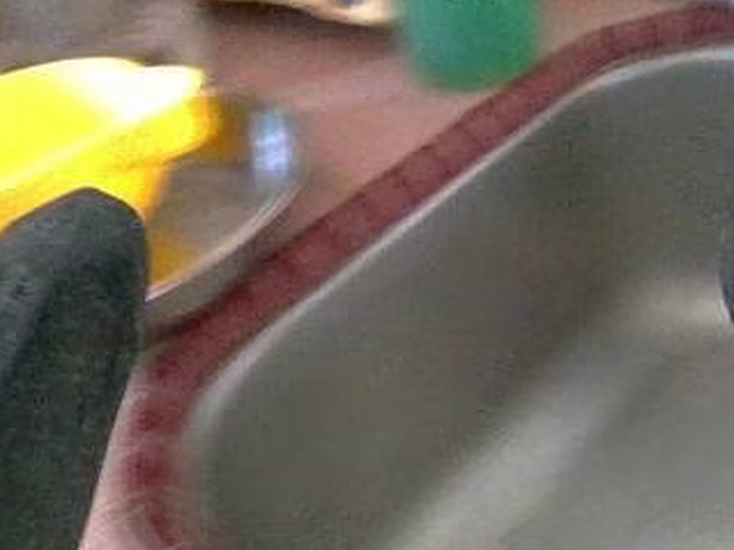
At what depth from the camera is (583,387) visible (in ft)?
1.41

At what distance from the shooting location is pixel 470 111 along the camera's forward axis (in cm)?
37.2

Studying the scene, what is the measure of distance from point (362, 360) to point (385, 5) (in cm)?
16.0

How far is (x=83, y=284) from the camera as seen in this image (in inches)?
3.24

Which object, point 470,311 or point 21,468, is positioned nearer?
point 21,468

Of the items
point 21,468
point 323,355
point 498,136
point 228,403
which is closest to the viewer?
point 21,468

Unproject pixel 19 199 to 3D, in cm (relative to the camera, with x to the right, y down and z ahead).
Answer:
(-10.7, -2.4, 28.3)

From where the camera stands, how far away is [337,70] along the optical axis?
423 mm

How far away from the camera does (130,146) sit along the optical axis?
0.30 m

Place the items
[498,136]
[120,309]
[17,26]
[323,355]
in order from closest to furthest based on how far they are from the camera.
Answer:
[120,309] < [323,355] < [498,136] < [17,26]

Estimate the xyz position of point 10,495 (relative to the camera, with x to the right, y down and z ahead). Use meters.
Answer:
(-0.026, 0.016, 0.069)

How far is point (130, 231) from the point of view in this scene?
0.312ft

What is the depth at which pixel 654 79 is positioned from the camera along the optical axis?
393 millimetres

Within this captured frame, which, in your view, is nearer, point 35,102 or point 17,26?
point 35,102

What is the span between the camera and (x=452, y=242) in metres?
0.36

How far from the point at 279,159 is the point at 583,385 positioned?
19.3cm

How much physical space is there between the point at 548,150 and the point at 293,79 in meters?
0.12

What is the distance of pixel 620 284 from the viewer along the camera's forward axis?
1.429 ft

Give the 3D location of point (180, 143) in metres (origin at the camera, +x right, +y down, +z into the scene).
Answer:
(-0.062, -0.044, 0.305)

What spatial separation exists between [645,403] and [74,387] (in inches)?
15.01

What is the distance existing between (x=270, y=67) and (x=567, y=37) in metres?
0.14

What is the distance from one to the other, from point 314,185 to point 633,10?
178mm

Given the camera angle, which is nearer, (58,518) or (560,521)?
(58,518)
